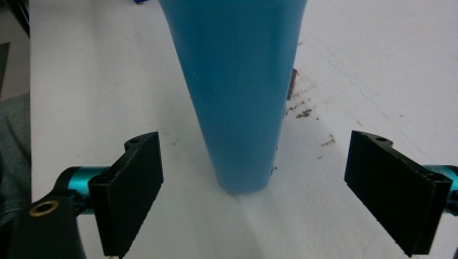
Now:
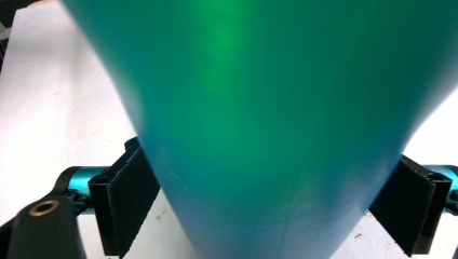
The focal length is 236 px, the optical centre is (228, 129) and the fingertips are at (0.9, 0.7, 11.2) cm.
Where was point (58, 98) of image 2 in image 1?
[85, 53]
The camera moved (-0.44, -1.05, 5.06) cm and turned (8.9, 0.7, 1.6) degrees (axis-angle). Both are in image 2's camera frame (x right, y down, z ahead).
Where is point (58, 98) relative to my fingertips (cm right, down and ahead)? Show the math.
Same point in image 1: (85, 53)
Lens distortion: small
Without the rotation = (85, 53) rotated by (-8.9, -0.7, -1.6) degrees = (85, 95)
Disparity in x = 85 - 58 = 27 px
Pixels from centre = 85 - 228 = -143 px
Depth = (focal length * move right - pixels from centre * move ahead) / disparity = (236 * (-0.44) - (-143) * 5.06) / 27 = (-103.84 - (-723.58)) / 27 = 619.74 / 27 = 23.0 cm
Right of the camera: about -16.8 cm
Down from the camera: about -3.0 cm
From the fingertips = (right, down, depth) - fingertips = (-16.8, -3.0, 23.0) - (0.9, 0.7, 11.2) = (-17.7, -3.7, 11.8) cm
Is that point where the fingertips would close? no
